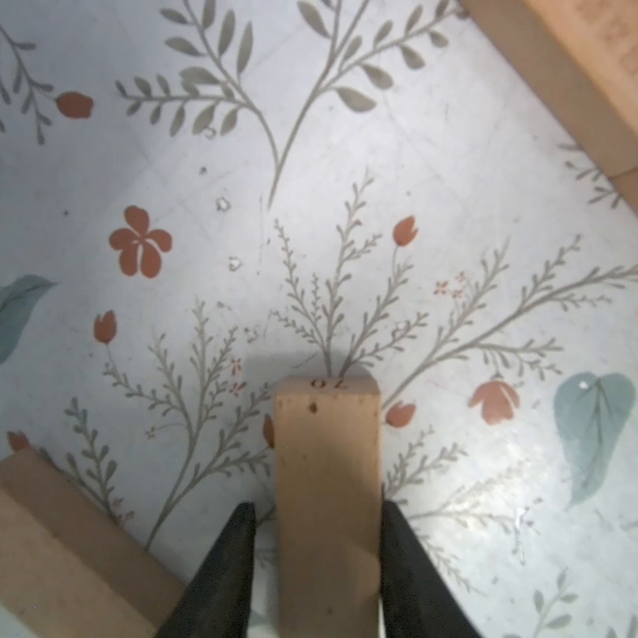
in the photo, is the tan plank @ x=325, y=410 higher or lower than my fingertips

Higher.

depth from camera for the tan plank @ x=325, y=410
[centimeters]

8 centimeters.

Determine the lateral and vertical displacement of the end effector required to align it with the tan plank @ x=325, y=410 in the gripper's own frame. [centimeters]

Right 0 centimeters / up 4 centimeters.

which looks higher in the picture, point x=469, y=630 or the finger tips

The finger tips.

